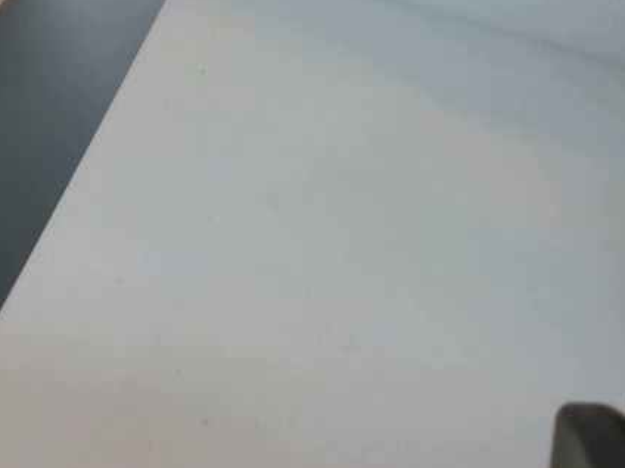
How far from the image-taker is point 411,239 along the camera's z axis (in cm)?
38.8

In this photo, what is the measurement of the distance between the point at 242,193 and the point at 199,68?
0.100 meters

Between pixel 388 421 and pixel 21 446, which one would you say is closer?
pixel 21 446

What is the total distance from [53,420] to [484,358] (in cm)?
16.4

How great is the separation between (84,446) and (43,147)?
17.23 inches

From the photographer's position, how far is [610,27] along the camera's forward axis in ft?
1.921

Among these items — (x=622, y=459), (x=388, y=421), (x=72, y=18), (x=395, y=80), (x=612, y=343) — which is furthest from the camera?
(x=72, y=18)

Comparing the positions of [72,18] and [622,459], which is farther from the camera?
[72,18]

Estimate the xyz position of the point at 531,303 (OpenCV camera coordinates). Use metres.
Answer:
(0.092, 0.029, 0.379)

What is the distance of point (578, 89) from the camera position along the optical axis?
55.4 cm

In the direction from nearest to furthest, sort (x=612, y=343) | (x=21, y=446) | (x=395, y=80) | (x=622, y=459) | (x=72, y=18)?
(x=622, y=459) → (x=21, y=446) → (x=612, y=343) → (x=395, y=80) → (x=72, y=18)

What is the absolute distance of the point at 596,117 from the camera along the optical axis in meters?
0.531

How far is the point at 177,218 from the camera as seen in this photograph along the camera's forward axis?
35.2cm

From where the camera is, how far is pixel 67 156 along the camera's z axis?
66.2cm

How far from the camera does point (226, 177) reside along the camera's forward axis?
1.258ft

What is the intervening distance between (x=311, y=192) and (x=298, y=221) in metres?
0.023

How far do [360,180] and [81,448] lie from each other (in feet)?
0.645

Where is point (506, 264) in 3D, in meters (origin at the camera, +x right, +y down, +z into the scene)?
(0.085, 0.013, 0.395)

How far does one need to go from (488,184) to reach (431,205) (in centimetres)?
4.3

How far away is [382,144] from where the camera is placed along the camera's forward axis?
0.441 meters

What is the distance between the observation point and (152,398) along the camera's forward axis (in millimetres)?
282

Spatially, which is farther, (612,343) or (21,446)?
(612,343)

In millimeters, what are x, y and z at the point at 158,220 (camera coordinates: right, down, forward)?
(-61, -6, 348)
